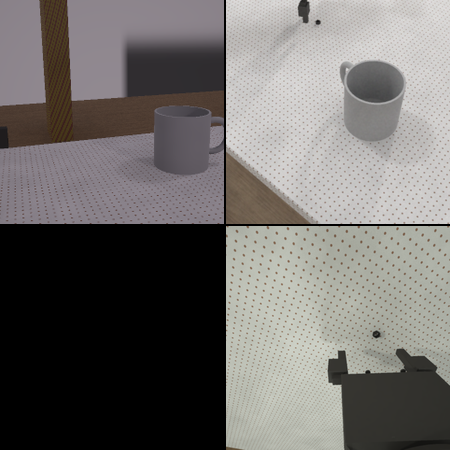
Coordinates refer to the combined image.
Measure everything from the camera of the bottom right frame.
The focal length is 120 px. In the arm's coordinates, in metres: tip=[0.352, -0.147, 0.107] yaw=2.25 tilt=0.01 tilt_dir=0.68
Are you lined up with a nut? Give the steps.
Nut: pixel (377, 335)
Spot straight below the gripper: (366, 343)
Error right in the picture ≈ 0.014 m
Error up in the picture ≈ 0.014 m
Picture right, in the arm's axes = (cos(yaw), sin(yaw)) = (cos(2.25), sin(2.25)) = (-0.628, 0.778)
Picture up, in the arm's axes = (-sin(yaw), cos(yaw)) = (-0.778, -0.628)
Move = error right × picture right + error up × picture up = 0.014 × (-0.628, 0.778) + 0.014 × (-0.778, -0.628) = (-0.020, 0.002) m
Target = tip + move = (0.352, -0.147) + (-0.020, 0.002) = (0.332, -0.145) m
Distance to move = √((-0.020)² + 0.002²) = 0.02010 m
Lined up (within 0.02 m)? 0.02010 ≥ 0.02, so no
